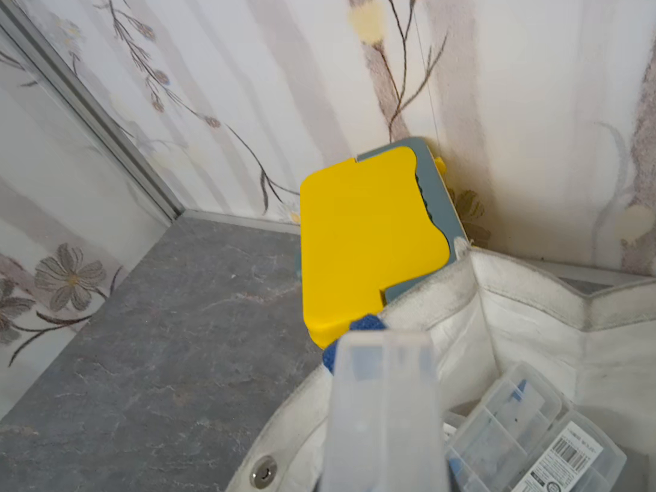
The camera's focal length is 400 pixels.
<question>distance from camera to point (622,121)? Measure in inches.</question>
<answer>13.7 in</answer>
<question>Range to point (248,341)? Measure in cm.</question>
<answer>58.8 cm</answer>
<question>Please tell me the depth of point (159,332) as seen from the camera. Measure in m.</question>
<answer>0.671 m</answer>
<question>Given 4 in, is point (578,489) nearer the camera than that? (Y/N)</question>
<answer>N</answer>
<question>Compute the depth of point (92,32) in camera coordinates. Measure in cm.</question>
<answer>62.8 cm</answer>
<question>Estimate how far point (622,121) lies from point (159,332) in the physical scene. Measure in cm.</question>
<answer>66.5 cm</answer>
